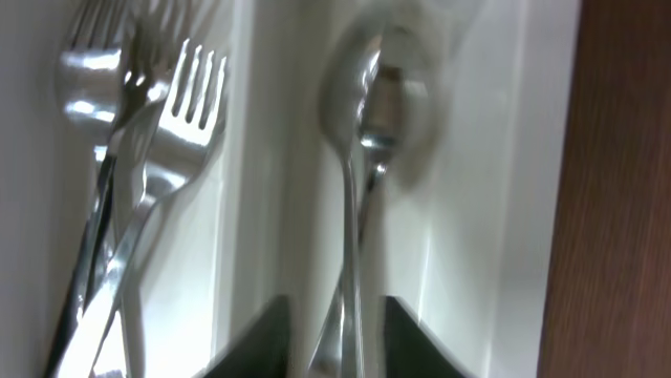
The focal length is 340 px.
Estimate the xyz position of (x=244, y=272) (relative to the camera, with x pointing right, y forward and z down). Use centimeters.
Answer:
(-4.3, 16.5, 4.1)

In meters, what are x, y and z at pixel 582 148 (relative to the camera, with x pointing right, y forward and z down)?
(0.133, 0.180, -0.021)

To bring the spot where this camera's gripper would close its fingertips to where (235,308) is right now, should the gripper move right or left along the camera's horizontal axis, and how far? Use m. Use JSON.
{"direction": "left", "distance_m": 0.047}

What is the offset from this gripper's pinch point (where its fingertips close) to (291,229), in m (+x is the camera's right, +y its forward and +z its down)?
(-0.020, 0.072, -0.015)

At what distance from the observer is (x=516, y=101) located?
12.4 centimetres

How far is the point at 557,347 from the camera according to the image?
7.19 inches

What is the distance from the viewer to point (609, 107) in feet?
0.593

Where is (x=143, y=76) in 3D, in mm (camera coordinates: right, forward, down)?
(-86, 154, -51)

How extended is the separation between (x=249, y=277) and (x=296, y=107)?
8.5cm

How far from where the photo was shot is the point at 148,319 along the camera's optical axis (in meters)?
0.163

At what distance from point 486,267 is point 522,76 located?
0.073 meters

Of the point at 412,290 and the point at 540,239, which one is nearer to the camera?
the point at 540,239

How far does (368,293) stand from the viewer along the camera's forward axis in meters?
0.171

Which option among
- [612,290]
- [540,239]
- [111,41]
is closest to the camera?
[540,239]

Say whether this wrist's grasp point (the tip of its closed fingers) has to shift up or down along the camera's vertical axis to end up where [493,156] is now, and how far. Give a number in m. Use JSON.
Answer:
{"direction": "up", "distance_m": 0.047}

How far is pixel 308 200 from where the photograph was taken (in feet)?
0.546

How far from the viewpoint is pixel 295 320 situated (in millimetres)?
168

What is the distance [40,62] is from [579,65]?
10.16 inches

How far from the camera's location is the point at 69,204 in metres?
0.156

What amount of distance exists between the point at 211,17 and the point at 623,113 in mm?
218

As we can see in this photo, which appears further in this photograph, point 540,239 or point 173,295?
point 173,295

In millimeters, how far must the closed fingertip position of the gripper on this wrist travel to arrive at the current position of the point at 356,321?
81

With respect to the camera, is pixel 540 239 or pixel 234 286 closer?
pixel 540 239

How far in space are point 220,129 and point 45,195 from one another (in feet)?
0.273

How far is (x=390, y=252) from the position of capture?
17.2 centimetres

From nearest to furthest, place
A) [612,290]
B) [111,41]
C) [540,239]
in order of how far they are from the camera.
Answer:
[540,239], [111,41], [612,290]

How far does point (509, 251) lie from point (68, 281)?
0.631 ft
